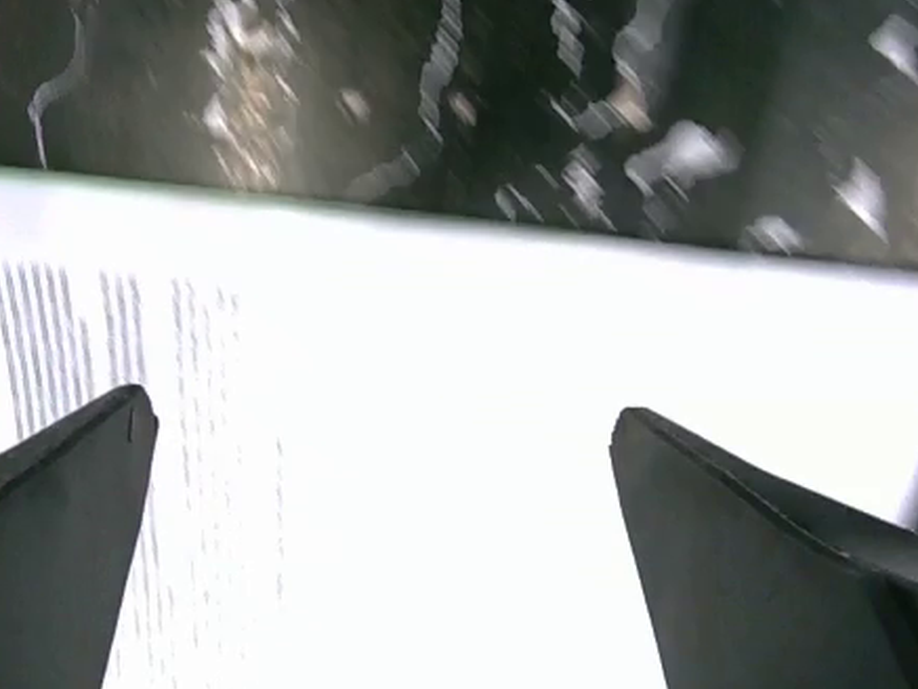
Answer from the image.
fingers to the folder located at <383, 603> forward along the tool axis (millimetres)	19
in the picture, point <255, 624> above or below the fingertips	below
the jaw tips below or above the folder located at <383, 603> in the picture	above
